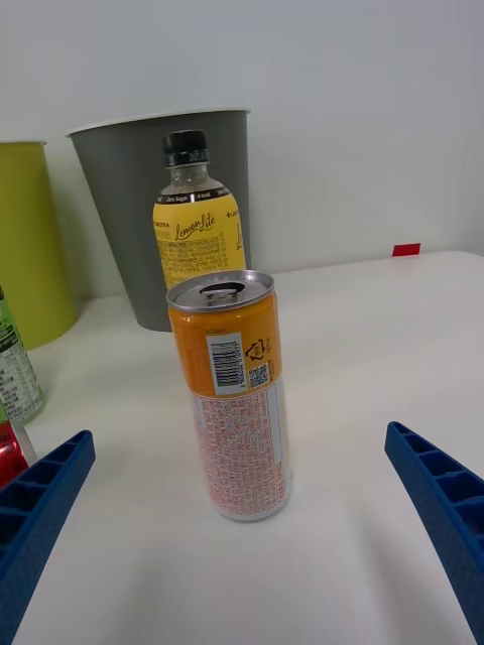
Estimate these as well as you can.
**Question:** camera to pixel [453, 303] distance pls
Use metres. A rough figure will do.
**Answer:** about 0.46 m

**Question:** Using depth, how far is pixel [396, 602] from pixel [53, 606], in metres? A rough figure will do.
**Answer:** about 0.16 m

**Question:** Is the camera closer to pixel [53, 606] than to pixel [332, 81]? (Y/N)
**Answer:** Y

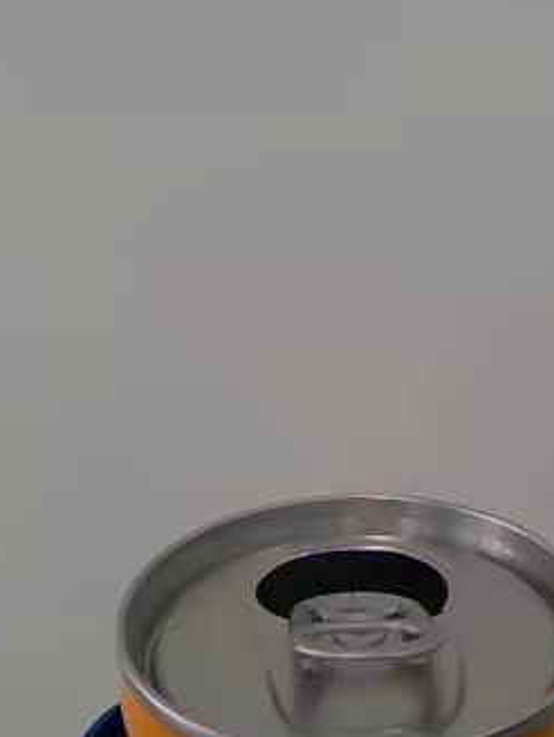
**Question:** camera to pixel [39, 726] distance pls
Use metres. A rough figure will do.
**Answer:** about 0.24 m

**Question:** Using depth, how far is pixel [324, 393] from pixel [39, 726], in metres? A rough figure will do.
**Answer:** about 0.13 m

